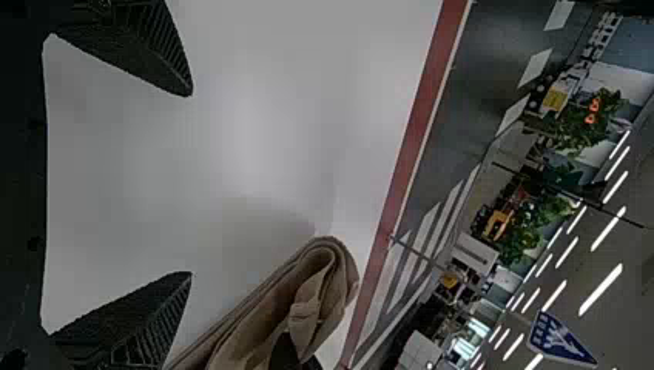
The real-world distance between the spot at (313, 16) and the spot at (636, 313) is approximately 6183 mm.
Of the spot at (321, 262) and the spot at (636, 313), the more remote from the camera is the spot at (636, 313).
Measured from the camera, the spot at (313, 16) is 276 mm away.
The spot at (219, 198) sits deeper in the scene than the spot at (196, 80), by 67 mm.
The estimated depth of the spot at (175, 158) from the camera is 238 mm.
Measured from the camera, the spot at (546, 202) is 10535 mm away.
